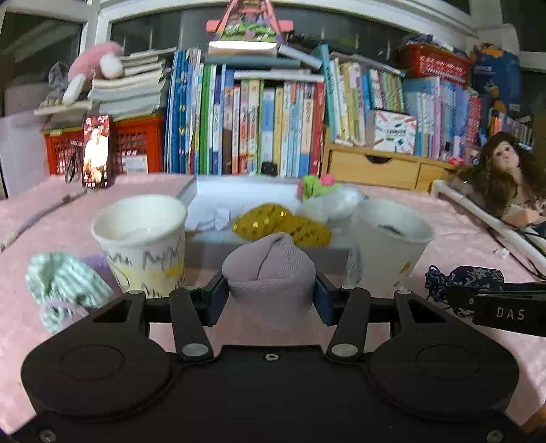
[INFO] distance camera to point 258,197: 17.2 inches
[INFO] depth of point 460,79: 19.4 inches
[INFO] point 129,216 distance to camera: 7.4 inches
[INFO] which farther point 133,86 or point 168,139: point 168,139
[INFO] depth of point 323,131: 21.2 inches
